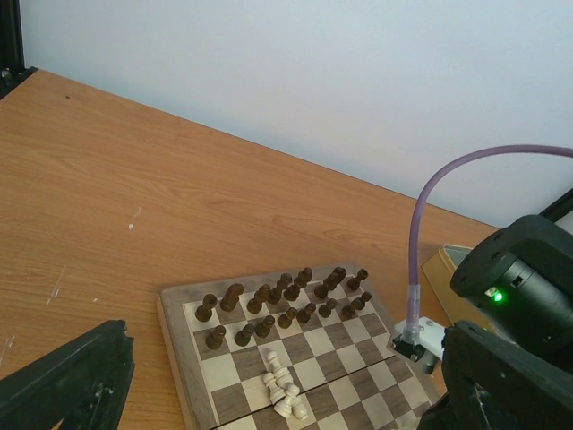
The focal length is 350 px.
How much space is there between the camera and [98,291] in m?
0.362

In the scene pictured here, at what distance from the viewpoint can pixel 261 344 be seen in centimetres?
37.0

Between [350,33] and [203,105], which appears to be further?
[203,105]

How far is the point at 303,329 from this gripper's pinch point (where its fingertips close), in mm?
326

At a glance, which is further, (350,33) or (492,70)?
(492,70)

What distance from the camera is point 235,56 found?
23.39 inches

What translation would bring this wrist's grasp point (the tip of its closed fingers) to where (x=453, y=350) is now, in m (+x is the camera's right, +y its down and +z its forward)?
(0.042, -0.001, -0.007)

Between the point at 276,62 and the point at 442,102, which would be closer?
the point at 276,62

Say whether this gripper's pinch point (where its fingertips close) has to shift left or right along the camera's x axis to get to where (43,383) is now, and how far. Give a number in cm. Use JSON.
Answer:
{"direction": "left", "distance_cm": 4.4}

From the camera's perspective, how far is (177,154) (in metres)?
0.566

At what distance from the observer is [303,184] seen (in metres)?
0.659

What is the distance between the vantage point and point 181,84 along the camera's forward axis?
0.624 m

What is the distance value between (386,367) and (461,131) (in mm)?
527

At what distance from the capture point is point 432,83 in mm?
643

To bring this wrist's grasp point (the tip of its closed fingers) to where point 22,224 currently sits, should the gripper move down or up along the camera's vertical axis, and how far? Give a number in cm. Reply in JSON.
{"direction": "up", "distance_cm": 2.6}

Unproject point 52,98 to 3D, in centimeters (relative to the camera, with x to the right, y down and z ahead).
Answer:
(-35.8, -18.2, 53.6)

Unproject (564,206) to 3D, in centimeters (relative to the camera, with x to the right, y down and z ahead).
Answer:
(69.4, -2.4, 85.6)

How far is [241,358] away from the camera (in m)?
0.350

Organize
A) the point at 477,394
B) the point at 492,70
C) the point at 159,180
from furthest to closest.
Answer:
the point at 492,70 > the point at 159,180 > the point at 477,394

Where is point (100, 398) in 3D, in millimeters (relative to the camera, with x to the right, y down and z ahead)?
(-43, 43, 81)

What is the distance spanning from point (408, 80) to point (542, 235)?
0.517 m

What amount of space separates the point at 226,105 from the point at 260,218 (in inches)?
9.75

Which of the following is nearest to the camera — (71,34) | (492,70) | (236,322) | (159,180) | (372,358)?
(236,322)

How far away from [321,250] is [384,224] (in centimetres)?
19.1

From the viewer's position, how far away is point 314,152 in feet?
2.424

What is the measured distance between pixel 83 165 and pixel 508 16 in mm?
693

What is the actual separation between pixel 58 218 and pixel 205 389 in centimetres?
25.9
